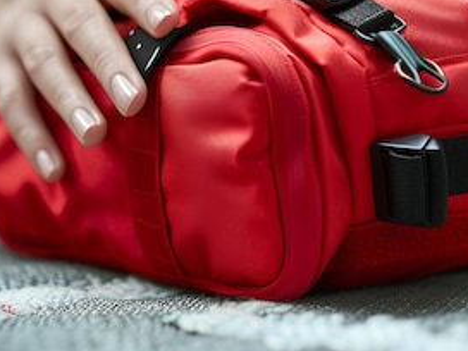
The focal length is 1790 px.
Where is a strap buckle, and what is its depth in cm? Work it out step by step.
Position in the image: (410, 181)
Opposite edges: (398, 138), (422, 226)
Apparent size = √((422 − 398)² + (226 − 138)²) = 91 px
Physical size ≈ 4.0 cm
Distance = focal length × physical size ÷ apparent size = 1790 × 4.0 ÷ 91 = 78.7 cm
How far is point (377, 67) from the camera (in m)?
0.79
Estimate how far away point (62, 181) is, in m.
0.86
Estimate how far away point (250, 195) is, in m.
0.78
